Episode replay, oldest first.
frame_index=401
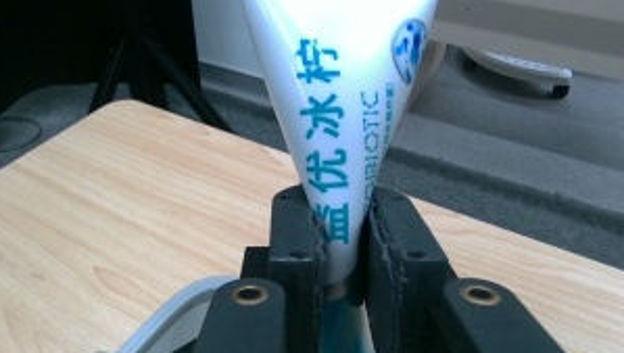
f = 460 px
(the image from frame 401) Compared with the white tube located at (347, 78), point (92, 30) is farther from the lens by 1.32 m.
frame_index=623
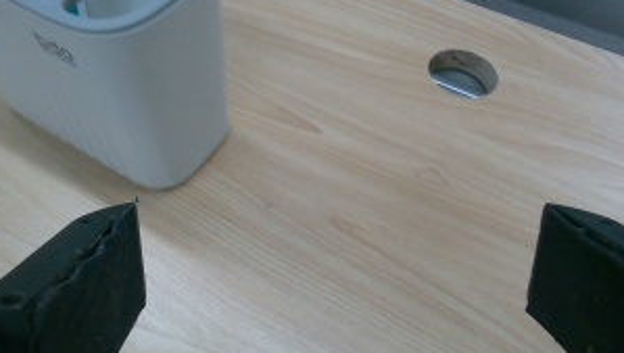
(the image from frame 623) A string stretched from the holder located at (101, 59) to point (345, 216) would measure 0.15 m.
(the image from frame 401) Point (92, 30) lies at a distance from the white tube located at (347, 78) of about 1.56 m.
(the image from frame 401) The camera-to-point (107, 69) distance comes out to 1.31 m.
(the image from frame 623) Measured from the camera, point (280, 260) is 0.24 m away.
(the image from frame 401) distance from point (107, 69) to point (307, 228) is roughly 1.39 m
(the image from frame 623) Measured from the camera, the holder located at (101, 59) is 0.17 m away.
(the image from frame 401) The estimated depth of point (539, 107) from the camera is 1.65 m.
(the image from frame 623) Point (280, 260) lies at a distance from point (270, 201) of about 0.04 m.
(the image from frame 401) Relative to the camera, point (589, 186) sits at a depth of 1.33 m.
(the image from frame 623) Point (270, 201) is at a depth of 0.26 m.
